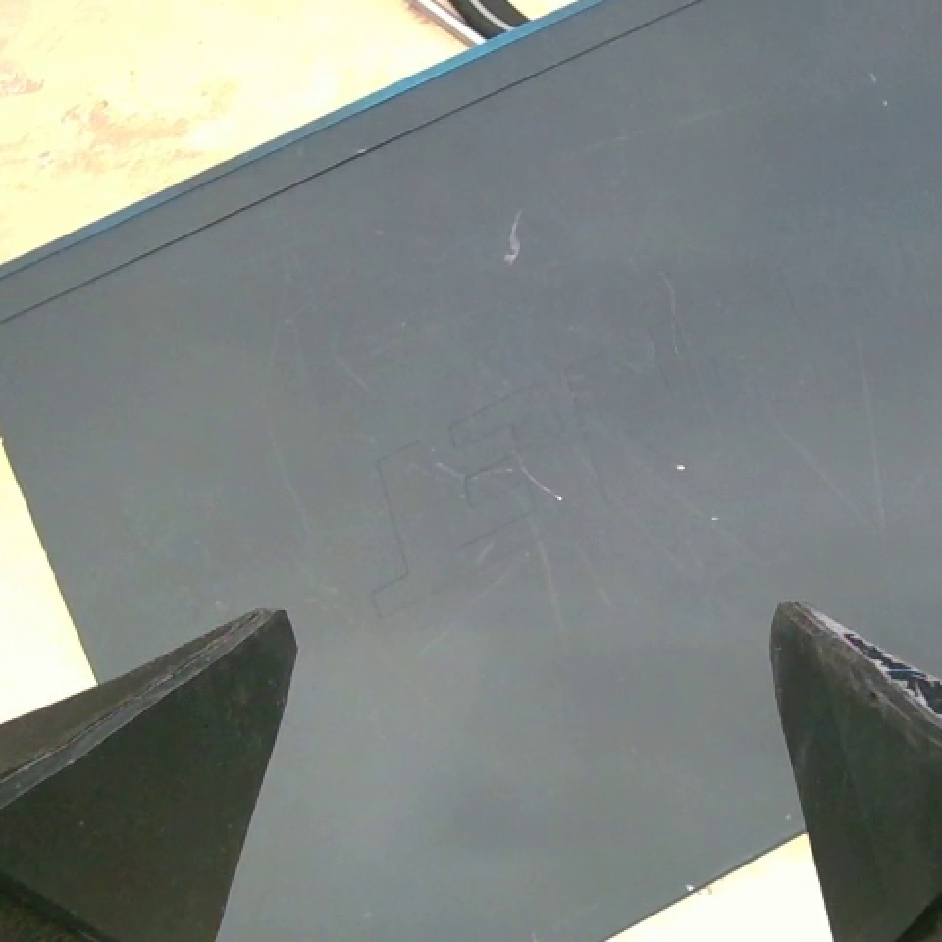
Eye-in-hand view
What is the remaining forward travel for the fingers to reach the dark board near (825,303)?

0.157 meters

The gripper must shift which way to line up with the dark board, left or right?

right

